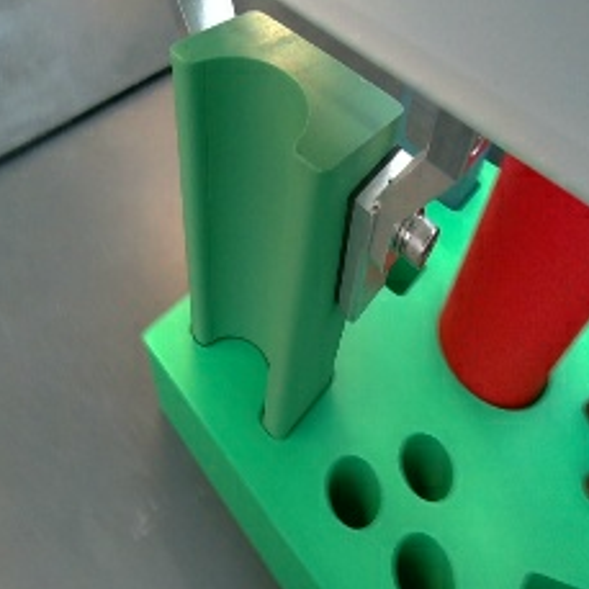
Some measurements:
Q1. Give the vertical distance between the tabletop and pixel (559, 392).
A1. 5.0 centimeters

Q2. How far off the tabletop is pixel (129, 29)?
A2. 3.1 centimeters

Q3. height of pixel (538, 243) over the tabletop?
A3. 11.4 centimeters

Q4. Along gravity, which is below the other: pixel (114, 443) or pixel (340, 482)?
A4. pixel (114, 443)

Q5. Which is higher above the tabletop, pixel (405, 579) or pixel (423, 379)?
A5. pixel (423, 379)

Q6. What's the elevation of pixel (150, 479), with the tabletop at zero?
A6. 0.0 centimeters

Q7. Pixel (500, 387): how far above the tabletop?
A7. 6.0 centimeters

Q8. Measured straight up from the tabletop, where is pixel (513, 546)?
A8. 5.0 centimeters

